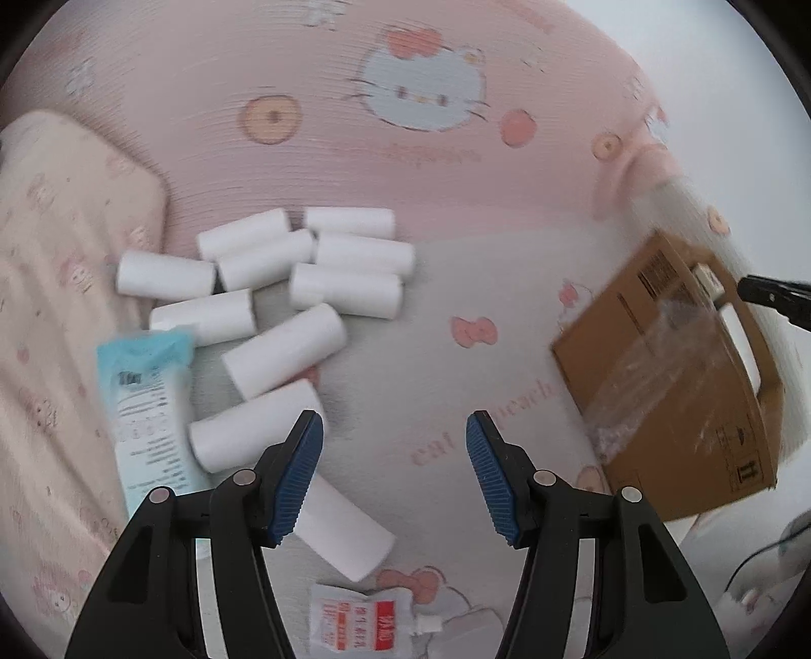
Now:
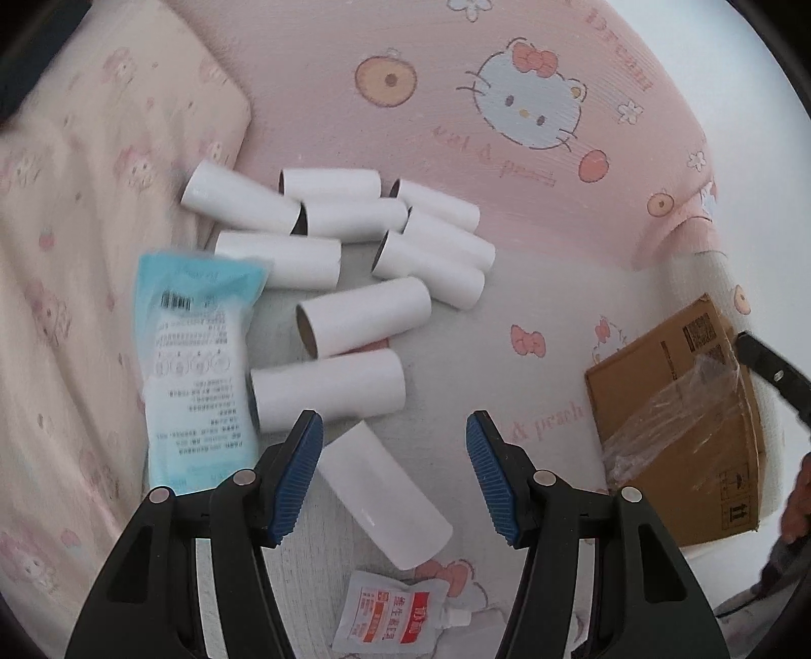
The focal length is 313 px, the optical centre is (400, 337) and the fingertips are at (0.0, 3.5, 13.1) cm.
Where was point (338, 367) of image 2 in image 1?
[259, 406]
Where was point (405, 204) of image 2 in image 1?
[310, 232]
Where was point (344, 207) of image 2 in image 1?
[255, 253]
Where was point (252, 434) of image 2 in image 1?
[197, 475]
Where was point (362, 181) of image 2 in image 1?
[268, 222]
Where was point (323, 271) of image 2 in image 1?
[238, 322]
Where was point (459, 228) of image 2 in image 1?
[371, 238]
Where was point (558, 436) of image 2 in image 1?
[524, 421]
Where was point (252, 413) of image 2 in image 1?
[195, 458]
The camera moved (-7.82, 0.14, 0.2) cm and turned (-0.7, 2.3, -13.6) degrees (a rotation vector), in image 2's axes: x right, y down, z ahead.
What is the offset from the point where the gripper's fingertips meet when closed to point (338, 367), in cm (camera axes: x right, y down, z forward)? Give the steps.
Same point in image 1: (259, 406)
Lens distortion: too large to triangulate
Depth by eye ≈ 19.7 cm
Right of the camera = (x − centre x) × depth / focal length = (338 − 400) × 19.7 / 313 = -3.9 cm
Down from the camera = (y − centre y) × depth / focal length = (367 − 337) × 19.7 / 313 = 1.9 cm
Offset = (right, down, depth) − fingertips = (-3.9, 1.9, 19.7) − (0.0, 3.5, 13.1) = (-3.9, -1.6, 6.6) cm
Between the fingers? no
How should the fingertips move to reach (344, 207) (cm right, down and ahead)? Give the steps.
Same point in image 1: (255, 253)
Lens distortion: too large to triangulate
Depth by eye ≈ 25.8 cm
Right of the camera ≈ -5.0 cm
Down from the camera ≈ -11.5 cm
Offset = (right, down, depth) − fingertips = (-5.0, -11.5, 25.8) − (0.0, 3.5, 13.1) = (-5.0, -15.0, 12.7) cm
Between the fingers? no
